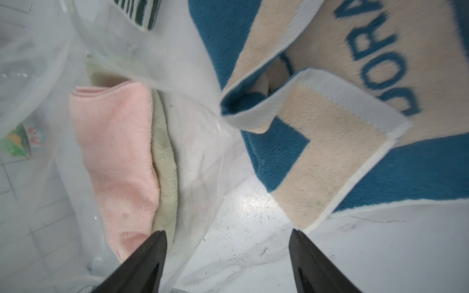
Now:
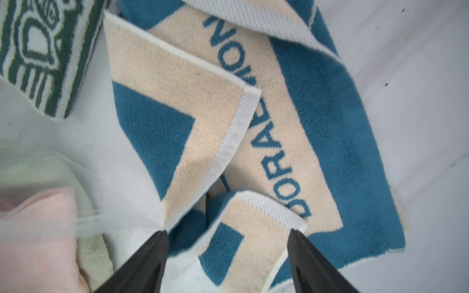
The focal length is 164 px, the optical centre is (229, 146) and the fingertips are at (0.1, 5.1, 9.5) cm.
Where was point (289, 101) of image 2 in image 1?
out of view
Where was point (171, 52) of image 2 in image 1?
out of view
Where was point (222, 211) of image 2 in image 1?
[282, 98]
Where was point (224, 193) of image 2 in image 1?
[287, 78]
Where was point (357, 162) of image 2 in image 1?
out of view
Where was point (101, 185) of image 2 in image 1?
[171, 93]
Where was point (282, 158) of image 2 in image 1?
[383, 23]
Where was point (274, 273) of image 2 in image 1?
[346, 189]
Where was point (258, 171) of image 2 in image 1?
[339, 51]
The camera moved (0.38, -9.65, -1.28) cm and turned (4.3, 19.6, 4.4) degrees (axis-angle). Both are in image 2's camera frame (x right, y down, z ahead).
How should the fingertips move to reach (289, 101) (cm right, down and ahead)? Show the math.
In image 1: out of view, so can't triangulate
Depth by eye ≈ 16.4 cm
Right of the camera ≈ 6.0 cm
Down from the camera ≈ -4.2 cm
From the fingertips = (right, down, depth) − fingertips = (6.0, -4.2, 16.4) − (0.1, 5.1, 9.5) = (5.9, -9.3, 6.9) cm
Between the fingers? no
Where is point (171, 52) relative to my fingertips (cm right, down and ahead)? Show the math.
In image 1: out of view, so can't triangulate
Depth by eye ≈ 16.0 cm
Right of the camera ≈ -5.7 cm
Down from the camera ≈ -8.5 cm
From the fingertips = (right, down, depth) − fingertips = (-5.7, -8.5, 16.0) − (0.1, 5.1, 9.5) = (-5.8, -13.6, 6.5) cm
Between the fingers? no
